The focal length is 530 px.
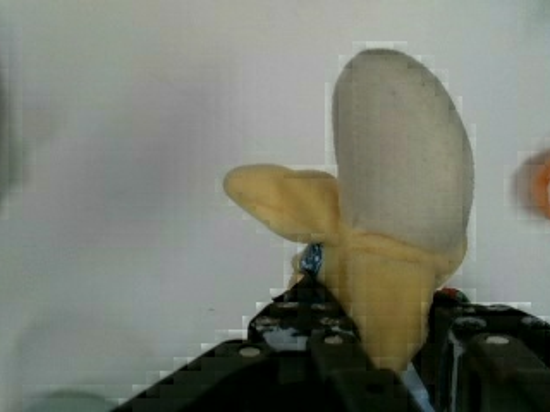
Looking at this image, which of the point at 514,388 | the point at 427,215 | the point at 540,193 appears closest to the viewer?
the point at 514,388

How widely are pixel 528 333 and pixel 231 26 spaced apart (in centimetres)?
32.2

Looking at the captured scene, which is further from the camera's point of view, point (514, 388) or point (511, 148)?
point (511, 148)

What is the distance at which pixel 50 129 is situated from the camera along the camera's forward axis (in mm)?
387

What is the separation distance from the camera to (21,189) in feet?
1.270

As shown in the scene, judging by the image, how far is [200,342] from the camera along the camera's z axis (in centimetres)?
37.6

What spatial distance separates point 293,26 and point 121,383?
285mm

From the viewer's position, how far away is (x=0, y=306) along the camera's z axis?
385 millimetres

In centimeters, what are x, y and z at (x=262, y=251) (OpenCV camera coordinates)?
(-0.9, 3.3, 37.8)

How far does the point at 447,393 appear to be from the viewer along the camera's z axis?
0.135 meters

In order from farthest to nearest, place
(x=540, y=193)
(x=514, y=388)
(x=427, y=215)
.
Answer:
(x=540, y=193) → (x=427, y=215) → (x=514, y=388)

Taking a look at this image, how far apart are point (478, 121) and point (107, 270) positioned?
0.937 ft

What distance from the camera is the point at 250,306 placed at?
1.231 ft

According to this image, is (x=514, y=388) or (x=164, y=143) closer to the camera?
(x=514, y=388)

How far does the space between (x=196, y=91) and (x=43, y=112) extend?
11.5 centimetres

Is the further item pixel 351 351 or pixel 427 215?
pixel 427 215

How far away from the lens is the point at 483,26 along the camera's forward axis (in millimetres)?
386

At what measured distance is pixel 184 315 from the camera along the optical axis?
0.378 metres

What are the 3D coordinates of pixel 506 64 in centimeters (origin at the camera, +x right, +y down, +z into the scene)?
(16.4, -10.1, 38.2)

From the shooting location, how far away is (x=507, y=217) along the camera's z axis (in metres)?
0.373

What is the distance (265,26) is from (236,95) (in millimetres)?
55

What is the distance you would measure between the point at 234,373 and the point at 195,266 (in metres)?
0.286

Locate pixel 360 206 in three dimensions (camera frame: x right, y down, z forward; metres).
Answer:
(0.025, 0.000, 0.159)
